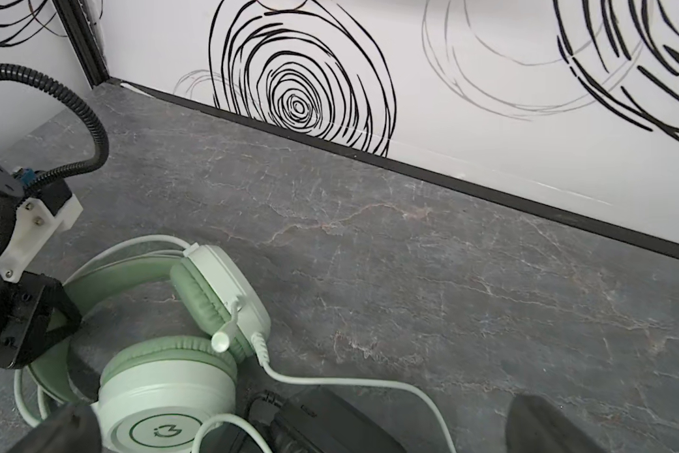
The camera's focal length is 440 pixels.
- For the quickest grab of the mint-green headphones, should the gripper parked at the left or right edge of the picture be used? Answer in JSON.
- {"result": "left"}
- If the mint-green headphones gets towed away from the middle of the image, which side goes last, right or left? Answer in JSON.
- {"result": "right"}
